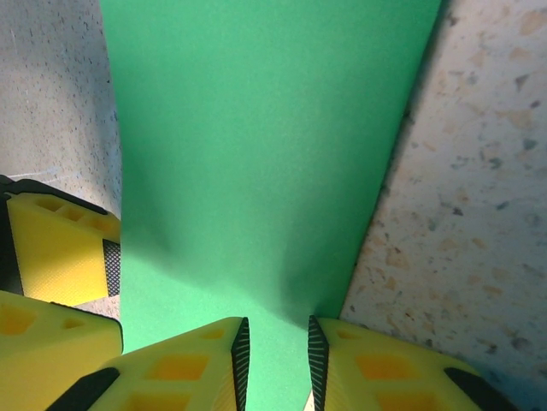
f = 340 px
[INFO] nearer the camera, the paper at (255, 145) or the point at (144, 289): The paper at (255, 145).
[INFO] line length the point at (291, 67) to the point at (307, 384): 90 millimetres.
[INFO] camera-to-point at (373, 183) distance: 71 millimetres.
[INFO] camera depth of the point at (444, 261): 65 millimetres.
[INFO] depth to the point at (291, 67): 77 millimetres.
